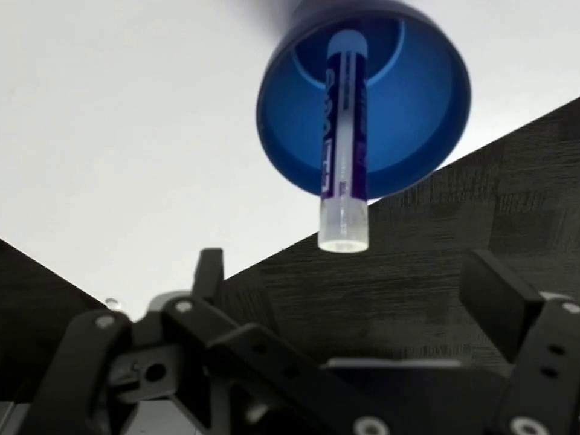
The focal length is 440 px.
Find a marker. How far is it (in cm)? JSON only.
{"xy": [345, 138], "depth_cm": 17.3}
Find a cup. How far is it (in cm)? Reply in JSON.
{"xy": [412, 126], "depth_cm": 18.6}
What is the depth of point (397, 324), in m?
1.443
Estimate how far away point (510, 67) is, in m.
0.229
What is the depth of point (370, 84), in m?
0.219
